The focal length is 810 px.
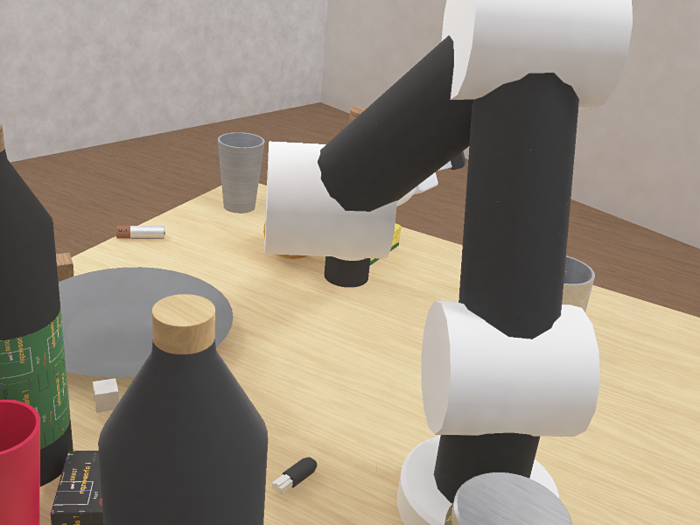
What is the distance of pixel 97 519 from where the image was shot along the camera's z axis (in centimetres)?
65.4

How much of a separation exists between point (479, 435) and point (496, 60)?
0.287 m

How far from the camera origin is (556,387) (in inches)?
23.75

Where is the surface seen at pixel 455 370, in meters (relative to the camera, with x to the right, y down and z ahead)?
(0.077, 0.079, 0.594)

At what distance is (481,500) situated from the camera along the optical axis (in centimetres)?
55.6

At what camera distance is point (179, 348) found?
385 millimetres

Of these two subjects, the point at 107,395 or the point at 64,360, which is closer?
the point at 64,360

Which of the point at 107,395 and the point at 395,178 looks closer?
the point at 395,178

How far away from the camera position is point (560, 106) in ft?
1.946

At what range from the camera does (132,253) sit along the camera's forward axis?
3.596ft

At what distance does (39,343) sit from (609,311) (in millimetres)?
728

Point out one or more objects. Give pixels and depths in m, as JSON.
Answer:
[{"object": "plug", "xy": [295, 475], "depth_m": 0.726}, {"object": "cup", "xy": [240, 170], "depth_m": 1.201}, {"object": "battery", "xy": [140, 232], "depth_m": 1.125}, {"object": "cube", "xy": [105, 395], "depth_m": 0.791}]

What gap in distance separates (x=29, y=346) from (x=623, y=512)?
1.762 feet

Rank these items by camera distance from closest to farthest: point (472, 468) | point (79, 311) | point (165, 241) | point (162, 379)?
point (162, 379) → point (472, 468) → point (79, 311) → point (165, 241)

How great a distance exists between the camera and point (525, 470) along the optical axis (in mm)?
662

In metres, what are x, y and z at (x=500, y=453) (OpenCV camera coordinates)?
(0.119, 0.151, 0.641)

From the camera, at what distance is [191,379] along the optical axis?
1.285ft

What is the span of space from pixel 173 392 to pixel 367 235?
0.364 meters
